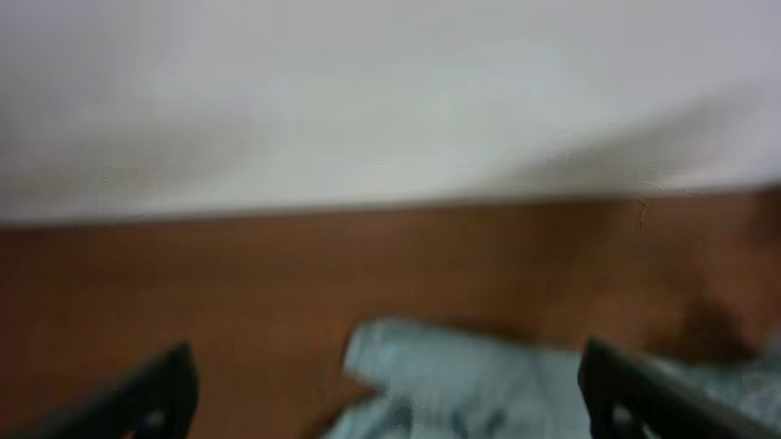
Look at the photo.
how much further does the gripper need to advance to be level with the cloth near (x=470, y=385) 19.1 cm
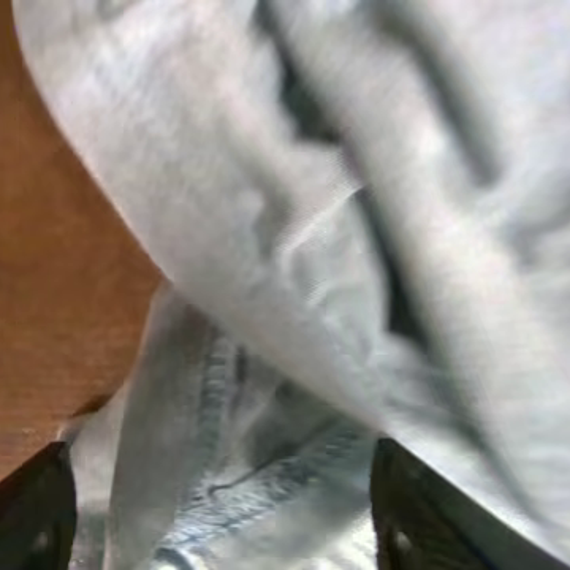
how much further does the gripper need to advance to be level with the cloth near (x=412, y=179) 3.0 cm
